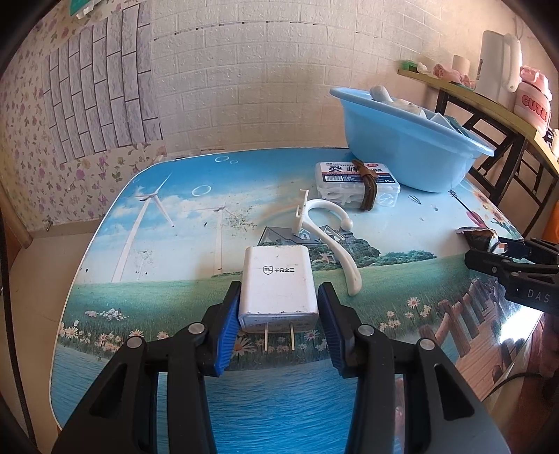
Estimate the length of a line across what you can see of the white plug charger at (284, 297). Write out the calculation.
Actual span: about 3.7 cm
Opposite edges: (240, 298), (315, 297)
Span in pixels = sqrt((315 - 240)^2 + (298 - 297)^2) = 75 px
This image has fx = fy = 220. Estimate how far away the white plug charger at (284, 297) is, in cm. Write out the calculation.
Distance from the camera = focal length * actual span / span in pixels = 220 * 3.7 / 75 = 10.9 cm
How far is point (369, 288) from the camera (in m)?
0.132
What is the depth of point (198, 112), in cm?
62.6
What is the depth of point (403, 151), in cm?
19.5
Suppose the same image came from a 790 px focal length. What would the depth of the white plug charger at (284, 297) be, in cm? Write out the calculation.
Distance from the camera = focal length * actual span / span in pixels = 790 * 3.7 / 75 = 39.0 cm
